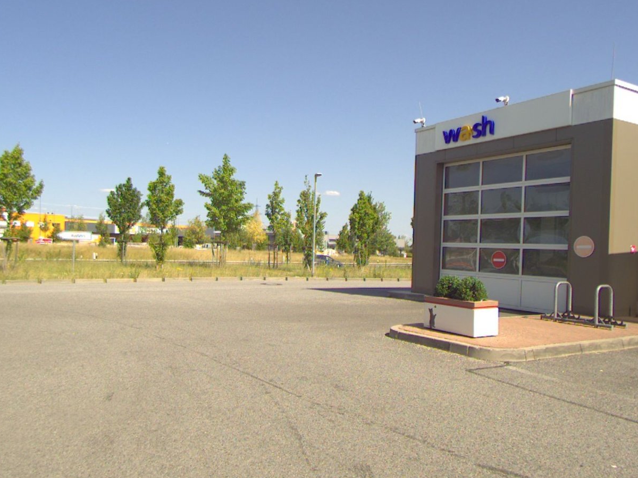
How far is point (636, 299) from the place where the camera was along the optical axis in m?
11.1

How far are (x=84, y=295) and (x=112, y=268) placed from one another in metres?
10.6

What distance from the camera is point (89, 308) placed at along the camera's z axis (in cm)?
1034

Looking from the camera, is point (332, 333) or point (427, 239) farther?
point (427, 239)

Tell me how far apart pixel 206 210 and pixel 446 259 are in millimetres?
22384

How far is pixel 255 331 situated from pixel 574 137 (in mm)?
7606

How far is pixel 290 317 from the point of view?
9.75 meters

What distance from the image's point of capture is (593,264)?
10.8 m

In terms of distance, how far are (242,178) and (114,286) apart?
2102cm

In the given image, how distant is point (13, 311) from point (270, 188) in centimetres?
2569

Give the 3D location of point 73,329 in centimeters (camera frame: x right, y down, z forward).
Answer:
(-382, 135, 774)

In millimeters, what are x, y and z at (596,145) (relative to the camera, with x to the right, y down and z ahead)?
(5327, -1746, 10857)

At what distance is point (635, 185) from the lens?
444 inches

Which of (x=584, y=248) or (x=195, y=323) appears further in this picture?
(x=584, y=248)

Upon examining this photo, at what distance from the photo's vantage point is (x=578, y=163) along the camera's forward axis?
36.4 ft

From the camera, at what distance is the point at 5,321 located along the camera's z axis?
8.29 meters

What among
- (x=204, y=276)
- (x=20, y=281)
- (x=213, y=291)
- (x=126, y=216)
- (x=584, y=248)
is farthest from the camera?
(x=126, y=216)

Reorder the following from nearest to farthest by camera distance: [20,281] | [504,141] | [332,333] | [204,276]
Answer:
[332,333], [504,141], [20,281], [204,276]

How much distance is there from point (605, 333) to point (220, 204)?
24.0m

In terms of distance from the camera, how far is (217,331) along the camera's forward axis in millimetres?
8016

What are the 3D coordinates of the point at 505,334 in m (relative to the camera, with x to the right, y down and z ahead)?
(2.62, 1.32, 7.79)

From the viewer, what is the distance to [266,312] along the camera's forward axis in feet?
34.3

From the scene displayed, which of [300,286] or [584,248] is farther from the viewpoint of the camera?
[300,286]
